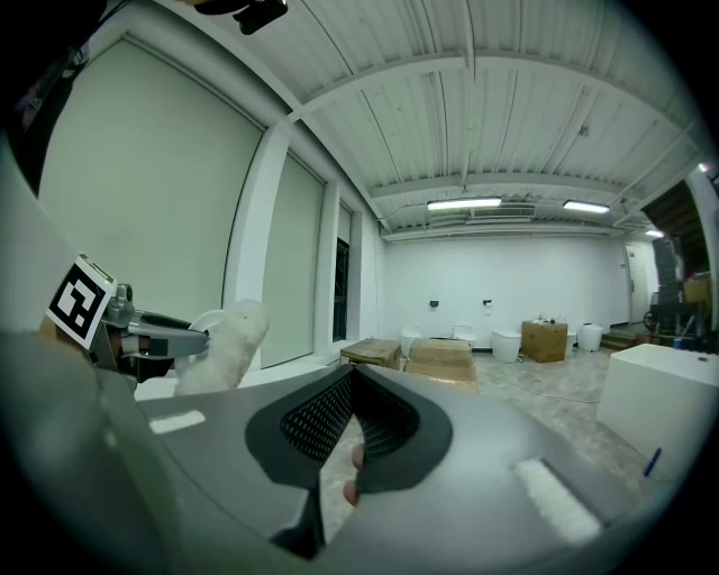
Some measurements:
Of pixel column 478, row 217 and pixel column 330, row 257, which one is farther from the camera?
pixel column 478, row 217

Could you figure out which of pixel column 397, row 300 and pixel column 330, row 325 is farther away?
pixel column 397, row 300

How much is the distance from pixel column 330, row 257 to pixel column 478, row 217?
approx. 2.80 m

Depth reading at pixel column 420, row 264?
approx. 3.59 m

